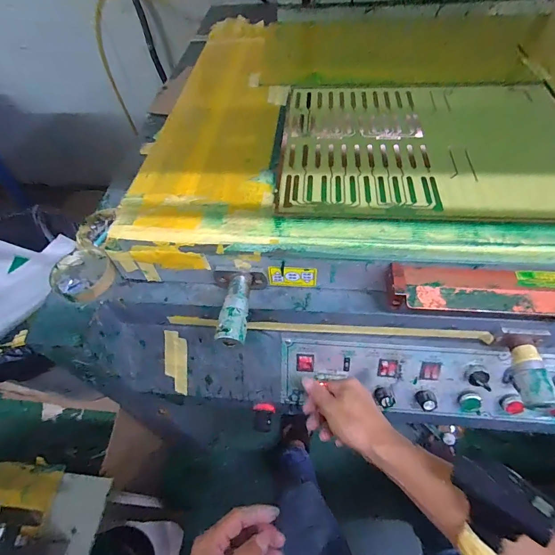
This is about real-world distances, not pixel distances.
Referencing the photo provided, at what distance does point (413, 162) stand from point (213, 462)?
0.96 m

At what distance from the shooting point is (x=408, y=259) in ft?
1.30

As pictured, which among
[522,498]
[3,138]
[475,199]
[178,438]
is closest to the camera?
[522,498]

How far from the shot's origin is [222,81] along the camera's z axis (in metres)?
0.66

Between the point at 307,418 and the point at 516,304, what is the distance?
28.7 cm

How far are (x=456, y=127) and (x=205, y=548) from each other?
2.058 feet

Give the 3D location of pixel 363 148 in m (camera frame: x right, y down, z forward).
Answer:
(0.126, -0.190, 0.505)

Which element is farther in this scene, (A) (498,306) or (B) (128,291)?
(B) (128,291)

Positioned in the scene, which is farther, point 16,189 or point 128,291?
point 16,189

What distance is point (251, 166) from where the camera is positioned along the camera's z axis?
0.50 metres

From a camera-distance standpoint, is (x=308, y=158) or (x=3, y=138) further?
(x=3, y=138)

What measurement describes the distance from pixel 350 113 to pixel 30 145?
1.66 meters

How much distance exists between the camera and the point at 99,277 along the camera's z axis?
467 mm

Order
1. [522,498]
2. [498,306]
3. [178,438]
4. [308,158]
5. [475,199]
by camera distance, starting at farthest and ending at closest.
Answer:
[178,438], [308,158], [475,199], [498,306], [522,498]

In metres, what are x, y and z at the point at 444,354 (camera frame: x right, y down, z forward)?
(0.234, 0.108, 0.480)

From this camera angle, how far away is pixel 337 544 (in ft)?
2.11

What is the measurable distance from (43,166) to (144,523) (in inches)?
63.31

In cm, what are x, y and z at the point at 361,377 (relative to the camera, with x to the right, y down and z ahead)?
(12.4, 14.8, 50.8)

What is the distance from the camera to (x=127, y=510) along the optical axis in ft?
2.71

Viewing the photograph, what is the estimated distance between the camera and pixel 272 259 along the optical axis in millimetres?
413

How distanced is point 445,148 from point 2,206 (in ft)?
6.40

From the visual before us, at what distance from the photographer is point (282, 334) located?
0.49 m

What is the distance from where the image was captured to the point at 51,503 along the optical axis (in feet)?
1.88
